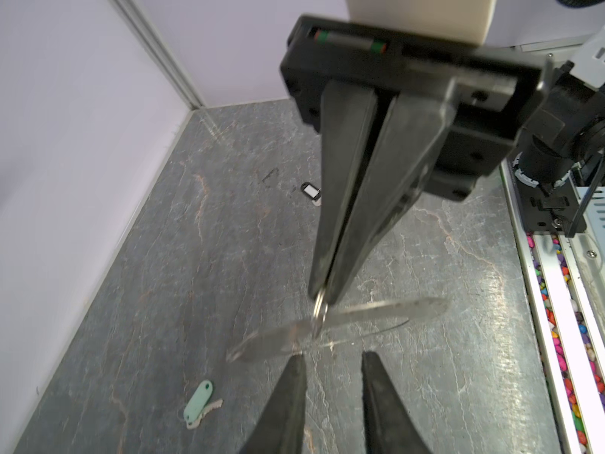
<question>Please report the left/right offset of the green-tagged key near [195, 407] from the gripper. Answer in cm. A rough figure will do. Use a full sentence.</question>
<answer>In the left-right direction, the green-tagged key near [195, 407] is displaced from the claw by 18 cm left.</answer>
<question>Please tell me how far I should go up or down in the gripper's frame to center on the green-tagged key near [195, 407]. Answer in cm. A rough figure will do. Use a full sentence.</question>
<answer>From the hand camera's perspective, the green-tagged key near [195, 407] is offset from the gripper centerline by 28 cm down.</answer>
